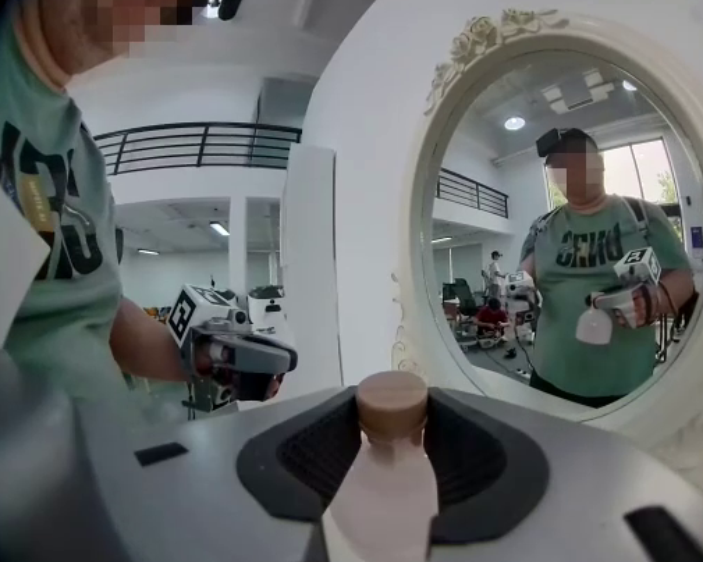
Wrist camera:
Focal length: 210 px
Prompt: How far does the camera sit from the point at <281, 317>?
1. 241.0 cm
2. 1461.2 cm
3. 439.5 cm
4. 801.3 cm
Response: 1.

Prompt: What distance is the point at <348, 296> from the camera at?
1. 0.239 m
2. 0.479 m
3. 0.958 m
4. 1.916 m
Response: 3.

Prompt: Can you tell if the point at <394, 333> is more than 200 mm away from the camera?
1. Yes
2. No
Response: 1.

